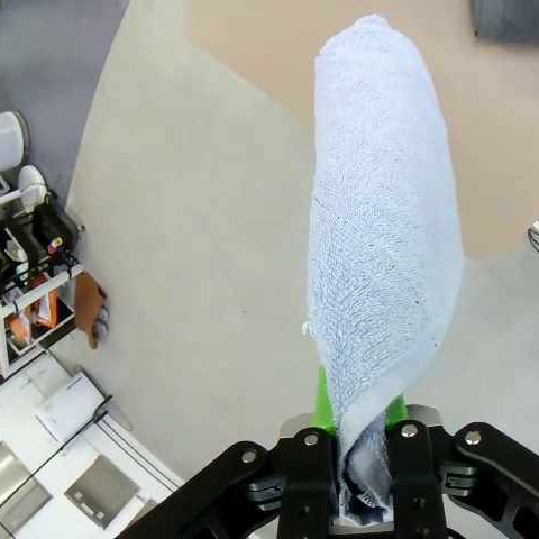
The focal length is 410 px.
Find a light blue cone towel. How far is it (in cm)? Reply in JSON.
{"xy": [385, 248], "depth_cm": 13.6}
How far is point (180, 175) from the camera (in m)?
1.736
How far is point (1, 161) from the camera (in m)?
2.011
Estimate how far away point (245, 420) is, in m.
2.337
